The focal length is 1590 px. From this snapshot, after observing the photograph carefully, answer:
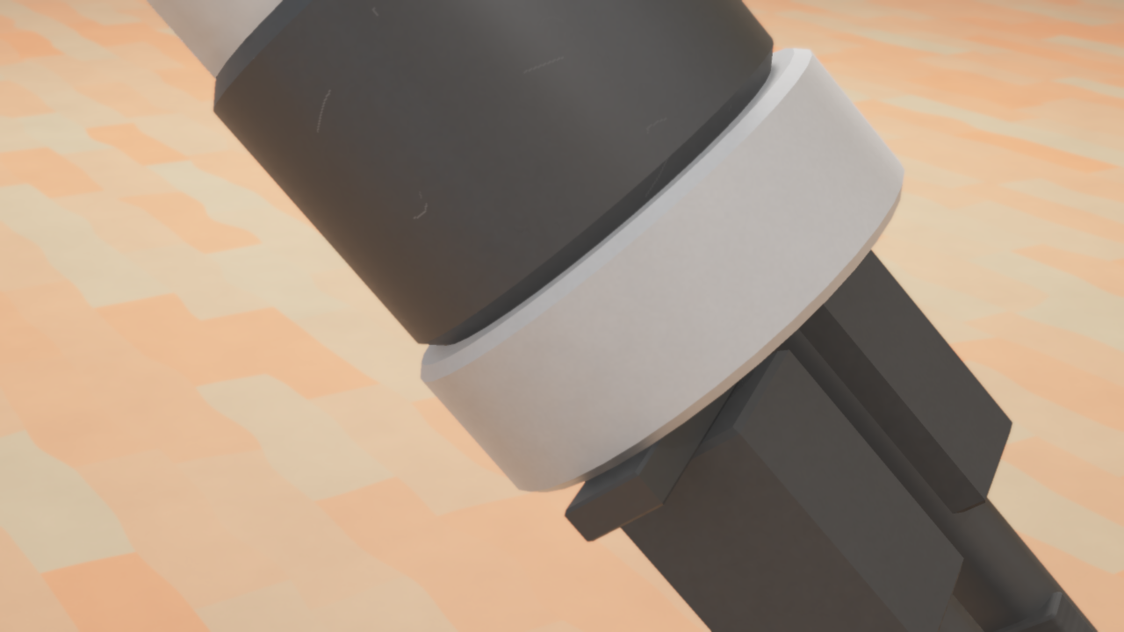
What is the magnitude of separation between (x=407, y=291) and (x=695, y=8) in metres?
0.056

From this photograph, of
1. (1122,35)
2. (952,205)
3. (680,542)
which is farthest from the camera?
(1122,35)

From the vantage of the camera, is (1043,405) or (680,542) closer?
(680,542)

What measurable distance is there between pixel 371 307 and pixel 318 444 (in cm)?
19.2

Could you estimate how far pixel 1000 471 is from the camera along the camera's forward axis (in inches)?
30.09

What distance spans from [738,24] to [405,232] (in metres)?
0.055

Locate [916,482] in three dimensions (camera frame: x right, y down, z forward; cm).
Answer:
(5.7, 2.7, 25.6)

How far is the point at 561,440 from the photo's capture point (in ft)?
0.724

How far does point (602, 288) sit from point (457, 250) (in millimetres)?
21

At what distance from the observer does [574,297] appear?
210 mm

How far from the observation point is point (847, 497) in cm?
22.9

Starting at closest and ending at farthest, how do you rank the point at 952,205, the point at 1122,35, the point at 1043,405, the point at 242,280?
1. the point at 1043,405
2. the point at 242,280
3. the point at 952,205
4. the point at 1122,35

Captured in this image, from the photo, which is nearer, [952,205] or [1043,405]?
[1043,405]

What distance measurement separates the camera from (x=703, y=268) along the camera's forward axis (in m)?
0.209

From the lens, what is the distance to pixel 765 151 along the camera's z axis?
0.697 feet

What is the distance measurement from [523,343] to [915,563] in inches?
2.66

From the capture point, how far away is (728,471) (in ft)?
0.731

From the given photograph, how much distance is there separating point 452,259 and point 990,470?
0.099 metres

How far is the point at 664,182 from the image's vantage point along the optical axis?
0.213 metres

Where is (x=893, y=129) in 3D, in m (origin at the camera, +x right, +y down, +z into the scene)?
(0.292, -0.164, 1.402)

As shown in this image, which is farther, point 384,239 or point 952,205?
point 952,205

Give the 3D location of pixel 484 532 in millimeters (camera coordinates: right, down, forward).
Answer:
(-34, 95, 696)

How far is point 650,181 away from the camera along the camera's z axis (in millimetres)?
211
